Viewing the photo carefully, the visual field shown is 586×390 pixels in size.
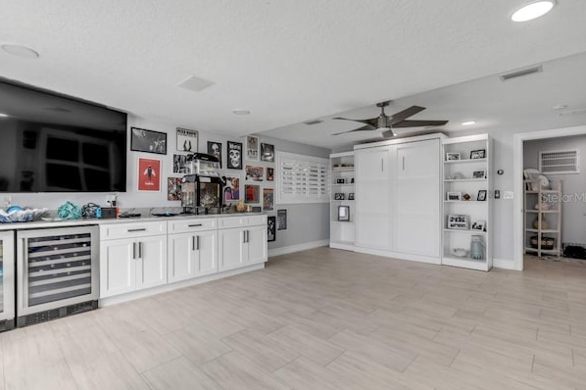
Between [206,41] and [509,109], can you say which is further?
[509,109]

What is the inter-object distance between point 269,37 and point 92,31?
1212 mm

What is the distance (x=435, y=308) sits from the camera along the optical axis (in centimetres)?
312

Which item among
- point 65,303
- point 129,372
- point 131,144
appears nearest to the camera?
point 129,372

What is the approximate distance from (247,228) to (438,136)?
3774mm

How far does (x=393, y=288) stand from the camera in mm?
3764

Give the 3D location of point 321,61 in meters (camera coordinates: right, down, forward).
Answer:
(0.24, -1.13, 2.38)

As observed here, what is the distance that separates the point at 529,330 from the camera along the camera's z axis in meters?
2.61

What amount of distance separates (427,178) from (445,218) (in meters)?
0.84

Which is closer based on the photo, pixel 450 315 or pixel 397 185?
pixel 450 315

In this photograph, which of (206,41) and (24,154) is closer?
(206,41)

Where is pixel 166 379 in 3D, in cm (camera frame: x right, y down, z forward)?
(-86, 124, 184)

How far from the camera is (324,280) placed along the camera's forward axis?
4.11 metres

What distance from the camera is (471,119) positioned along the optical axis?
4558mm

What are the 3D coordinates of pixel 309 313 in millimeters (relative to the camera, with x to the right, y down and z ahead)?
(166, 1256, 2957)

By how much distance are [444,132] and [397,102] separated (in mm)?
2399

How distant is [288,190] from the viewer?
614 cm

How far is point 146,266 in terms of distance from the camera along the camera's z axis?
334 centimetres

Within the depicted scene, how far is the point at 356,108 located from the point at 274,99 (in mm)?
1070

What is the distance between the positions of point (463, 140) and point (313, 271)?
3.49m

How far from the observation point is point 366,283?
3.97m

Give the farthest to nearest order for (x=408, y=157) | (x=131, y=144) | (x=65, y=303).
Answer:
(x=408, y=157) > (x=131, y=144) > (x=65, y=303)

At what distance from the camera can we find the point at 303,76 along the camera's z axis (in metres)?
2.70
